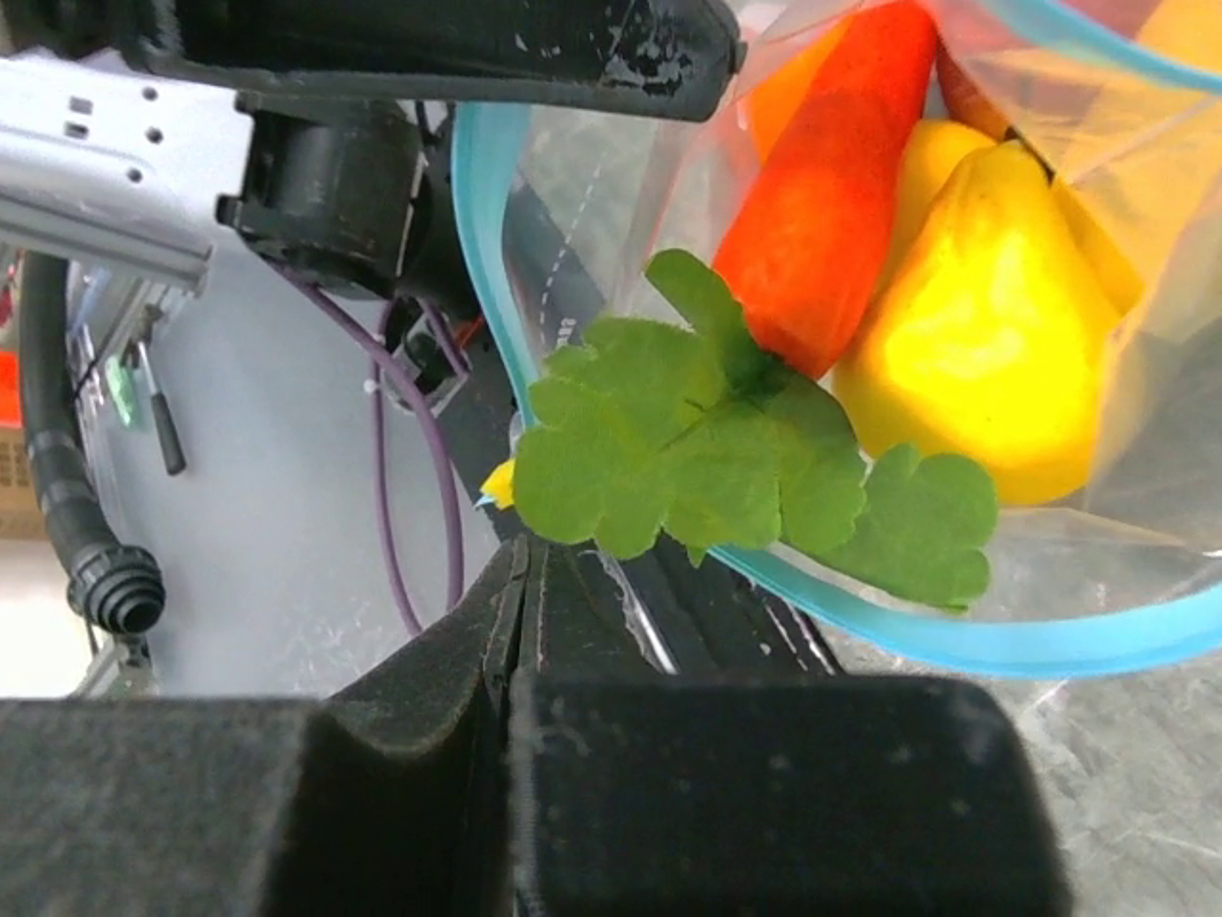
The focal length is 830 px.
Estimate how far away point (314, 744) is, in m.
0.034
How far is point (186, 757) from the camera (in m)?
0.032
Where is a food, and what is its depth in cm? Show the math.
Position in the image: (972, 367)
Edge pixels: (897, 271), (1100, 390)
Size in pixels = √((1100 - 897)² + (390 - 271)²) = 235 px
Real size ≈ 5.5 cm
Distance from the camera = focal length · real size / size in pixels = 830 · 5.5 / 235 = 19.4 cm
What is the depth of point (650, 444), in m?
0.169
